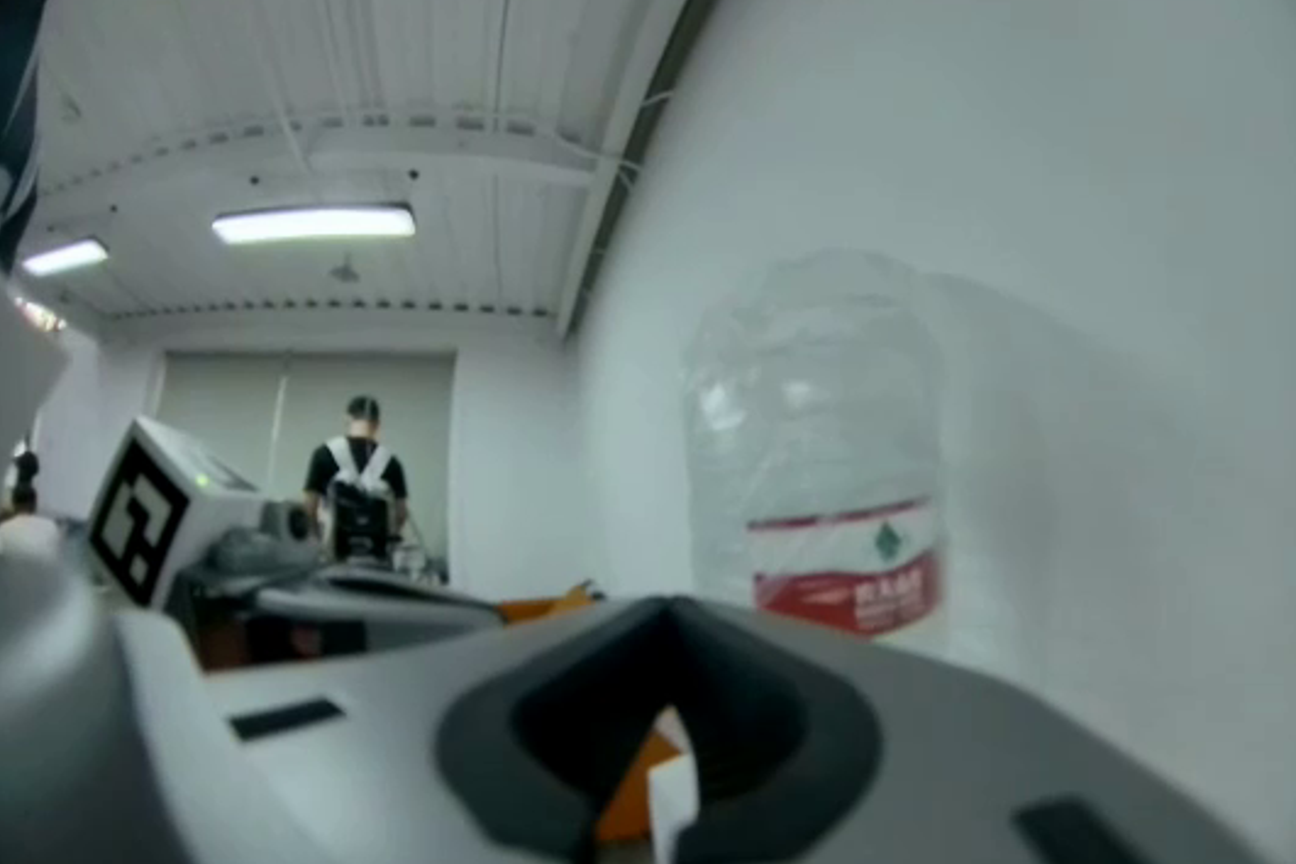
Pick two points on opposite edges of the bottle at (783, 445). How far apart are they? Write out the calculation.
Physical size ≈ 22.6 cm
Edge pixels: (689, 447), (938, 442)
Size in the image = sqrt((938 - 689)^2 + (447 - 442)^2) = 249 px
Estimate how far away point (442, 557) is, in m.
2.72
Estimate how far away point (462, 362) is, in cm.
295.4
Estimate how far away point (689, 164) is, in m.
1.04
